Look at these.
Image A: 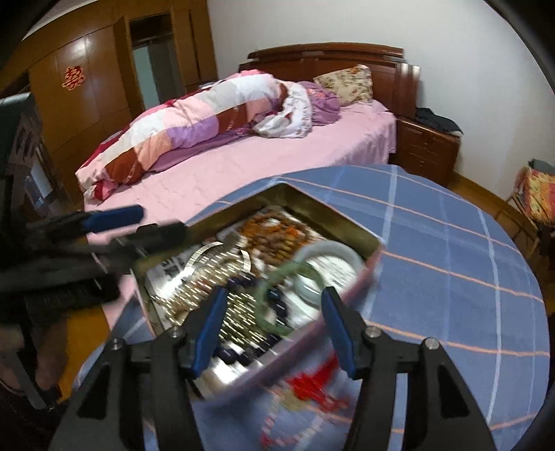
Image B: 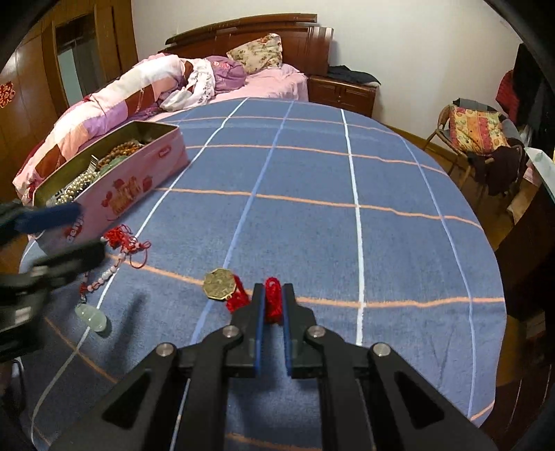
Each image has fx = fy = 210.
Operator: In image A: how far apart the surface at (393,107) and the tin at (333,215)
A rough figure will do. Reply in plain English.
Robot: Between the surface at (393,107) and the tin at (333,215), the distance is 67 inches.
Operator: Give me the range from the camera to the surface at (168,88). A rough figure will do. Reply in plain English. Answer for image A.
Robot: From the lens, the surface at (168,88) is about 91 inches away.
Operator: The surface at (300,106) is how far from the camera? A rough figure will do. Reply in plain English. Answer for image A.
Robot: The surface at (300,106) lies at roughly 37 inches from the camera.
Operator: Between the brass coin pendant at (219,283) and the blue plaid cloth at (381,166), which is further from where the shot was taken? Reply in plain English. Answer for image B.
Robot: Of the blue plaid cloth at (381,166) and the brass coin pendant at (219,283), the one farther from the camera is the blue plaid cloth.
